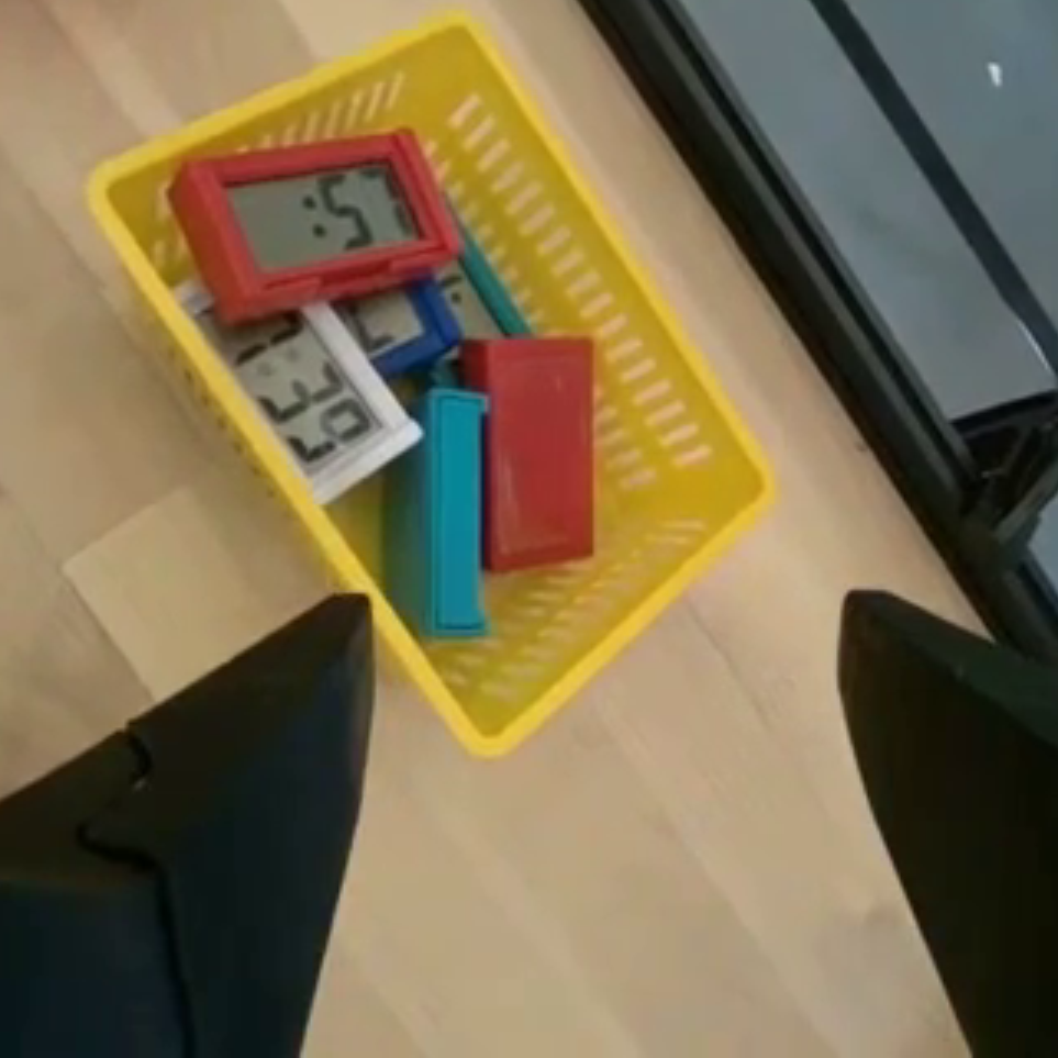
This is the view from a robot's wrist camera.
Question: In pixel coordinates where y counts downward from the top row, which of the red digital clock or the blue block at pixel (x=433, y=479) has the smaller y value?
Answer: the red digital clock

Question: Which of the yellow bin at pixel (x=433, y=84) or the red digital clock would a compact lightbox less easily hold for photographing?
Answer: the yellow bin

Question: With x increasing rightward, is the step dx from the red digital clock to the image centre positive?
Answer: yes

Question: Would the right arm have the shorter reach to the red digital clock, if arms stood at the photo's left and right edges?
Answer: no

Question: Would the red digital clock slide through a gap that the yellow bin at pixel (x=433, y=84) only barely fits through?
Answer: yes

